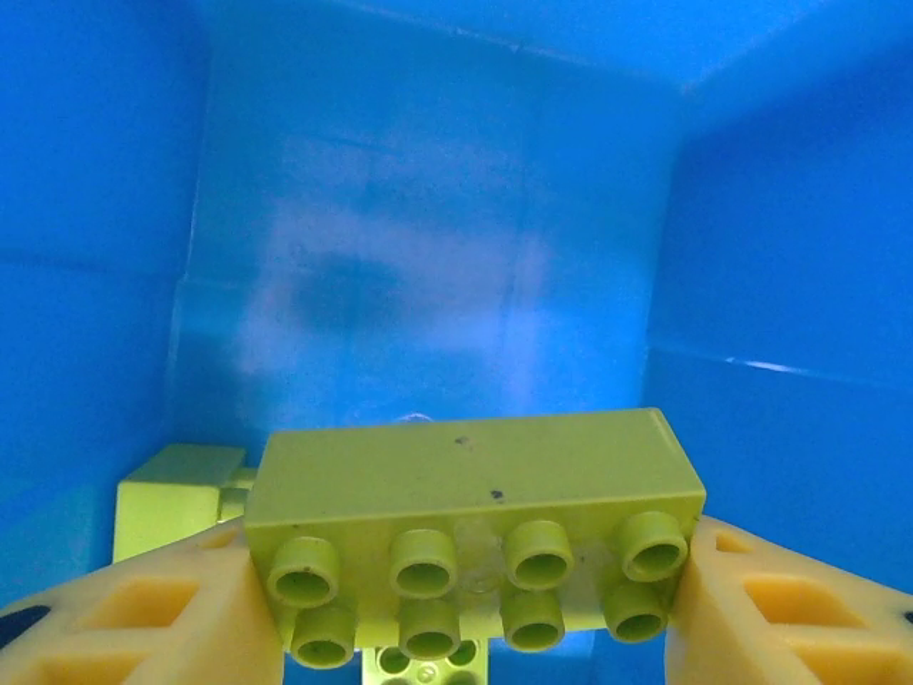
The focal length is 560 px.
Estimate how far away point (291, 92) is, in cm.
13.7
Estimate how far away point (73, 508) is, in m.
0.097
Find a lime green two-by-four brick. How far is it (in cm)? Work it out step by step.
Pixel: (471, 493)
Endpoints: (253, 559), (693, 531)
Size in pixels = sqrt((693 - 253)^2 + (559 - 531)^2) = 441 px
Physical size ≈ 6.2 cm
Distance from the camera = focal length * physical size / size in pixels = 560 * 6.2 / 441 = 7.9 cm
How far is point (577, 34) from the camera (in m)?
0.137
